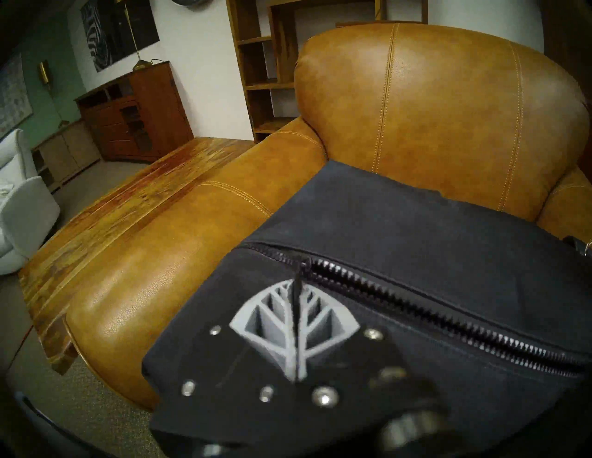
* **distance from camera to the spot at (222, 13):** 1.4 meters
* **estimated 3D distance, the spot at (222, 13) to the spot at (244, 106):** 0.7 meters
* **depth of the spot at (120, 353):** 0.2 meters
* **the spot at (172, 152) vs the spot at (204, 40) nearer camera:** The spot at (172, 152)
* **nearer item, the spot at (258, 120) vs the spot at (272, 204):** The spot at (272, 204)
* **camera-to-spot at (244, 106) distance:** 1.9 meters
